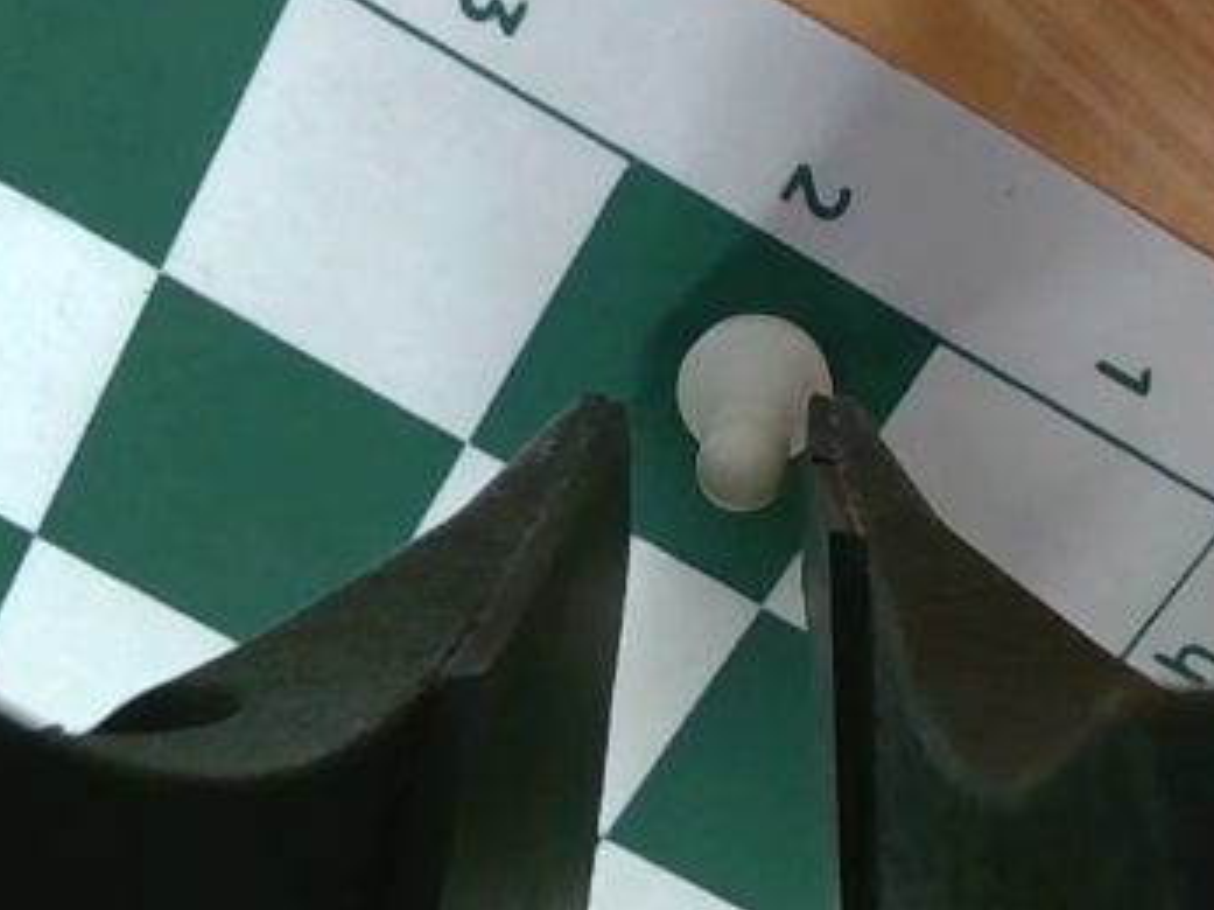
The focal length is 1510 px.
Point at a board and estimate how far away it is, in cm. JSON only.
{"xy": [29, 145], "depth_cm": 15.5}
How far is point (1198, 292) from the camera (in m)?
0.153
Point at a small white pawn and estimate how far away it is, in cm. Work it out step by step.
Pixel: (750, 372)
Edge pixels: (703, 488), (782, 320)
Size in pixels = sqrt((782 - 703)^2 + (488 - 320)^2) = 186 px
True size ≈ 1.9 cm
Depth = focal length * true size / size in pixels = 1510 * 1.9 / 186 = 15.4 cm
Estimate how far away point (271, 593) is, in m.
0.170
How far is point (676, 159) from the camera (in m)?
0.152
